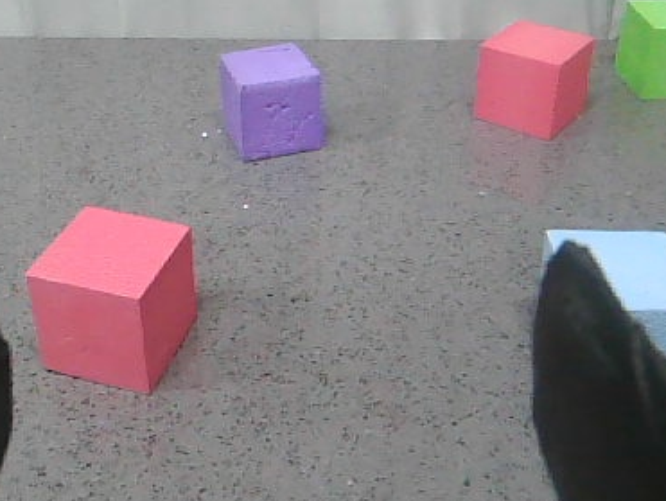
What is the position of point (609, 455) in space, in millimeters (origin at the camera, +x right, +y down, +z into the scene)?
(28, 21, 96)

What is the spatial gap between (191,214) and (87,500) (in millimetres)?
216

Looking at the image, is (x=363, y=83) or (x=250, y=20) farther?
(x=250, y=20)

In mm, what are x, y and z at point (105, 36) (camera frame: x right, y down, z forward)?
(-211, -197, 793)

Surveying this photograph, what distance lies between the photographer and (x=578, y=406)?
10.2 centimetres

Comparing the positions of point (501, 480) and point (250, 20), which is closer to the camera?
point (501, 480)

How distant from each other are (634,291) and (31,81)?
20.39 inches

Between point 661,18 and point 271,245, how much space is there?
1.179 feet

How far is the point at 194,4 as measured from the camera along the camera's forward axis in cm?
77.2

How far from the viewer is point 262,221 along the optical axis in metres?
0.55

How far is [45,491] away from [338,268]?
20.1 cm

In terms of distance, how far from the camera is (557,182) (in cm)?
59.3

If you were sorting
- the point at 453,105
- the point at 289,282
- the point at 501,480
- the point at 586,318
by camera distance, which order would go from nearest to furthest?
the point at 586,318, the point at 501,480, the point at 289,282, the point at 453,105

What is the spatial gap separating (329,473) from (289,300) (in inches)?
4.61

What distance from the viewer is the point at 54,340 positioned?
0.43m

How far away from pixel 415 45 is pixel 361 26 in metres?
0.05

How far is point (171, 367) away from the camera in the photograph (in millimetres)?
450

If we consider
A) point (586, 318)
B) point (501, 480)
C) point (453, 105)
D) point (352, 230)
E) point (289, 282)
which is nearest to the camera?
point (586, 318)

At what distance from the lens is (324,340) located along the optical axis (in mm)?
467

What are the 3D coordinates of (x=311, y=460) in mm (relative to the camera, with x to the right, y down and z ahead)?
(-10, 93, 404)

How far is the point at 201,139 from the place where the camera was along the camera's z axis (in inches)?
25.13

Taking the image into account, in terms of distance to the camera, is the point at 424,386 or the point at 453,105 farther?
the point at 453,105

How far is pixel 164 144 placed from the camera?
63.1 cm
